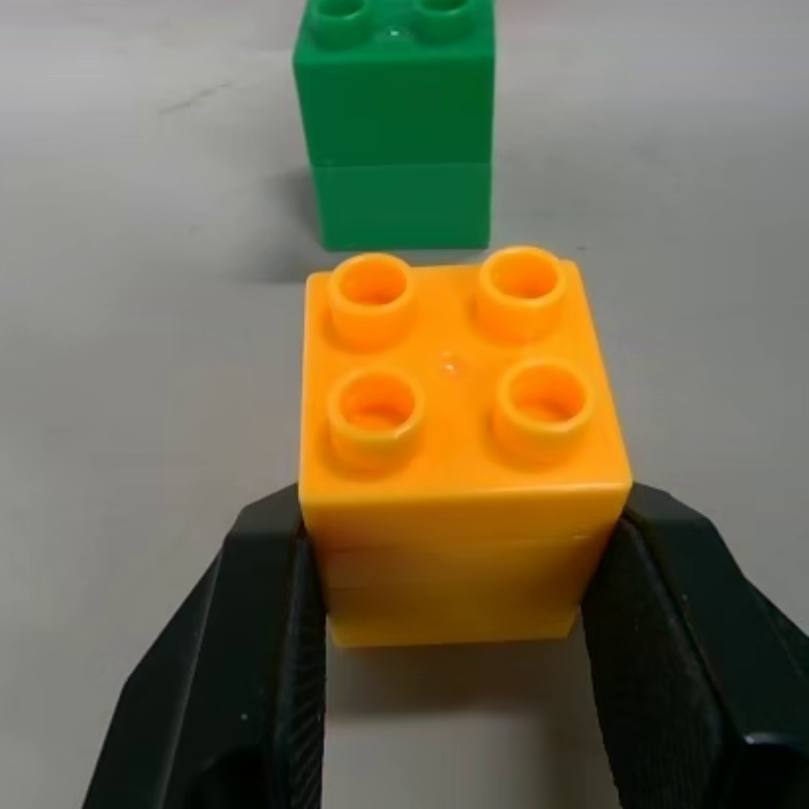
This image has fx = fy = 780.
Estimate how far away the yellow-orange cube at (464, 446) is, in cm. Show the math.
Physical span ~ 3.2 cm
Edges: (299, 453), (623, 440)
Span in pixels = sqrt((623 - 299)**2 + (453 - 440)**2) = 324 px
Distance = focal length * physical span / span in pixels = 780 * 3.2 / 324 = 7.7 cm
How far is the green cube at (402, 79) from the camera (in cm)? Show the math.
Physical span ~ 2.9 cm
Edges: (297, 79), (491, 79)
Span in pixels = 491 - 297 = 194 px
Distance = focal length * physical span / span in pixels = 780 * 2.9 / 194 = 11.7 cm
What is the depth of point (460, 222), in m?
0.135
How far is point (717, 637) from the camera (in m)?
0.063
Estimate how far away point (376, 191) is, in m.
0.130
